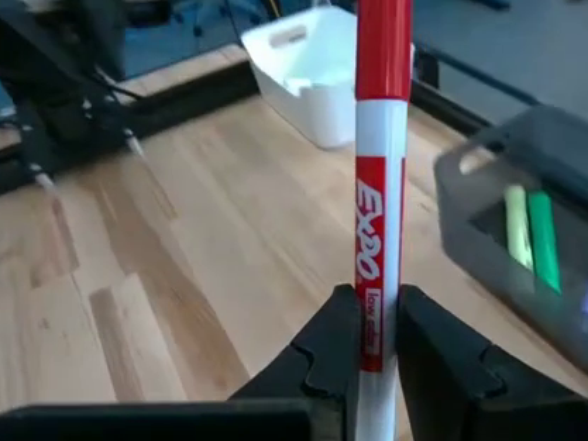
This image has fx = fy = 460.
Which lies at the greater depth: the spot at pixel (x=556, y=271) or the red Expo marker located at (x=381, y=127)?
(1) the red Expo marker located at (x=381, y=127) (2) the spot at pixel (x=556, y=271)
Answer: 2
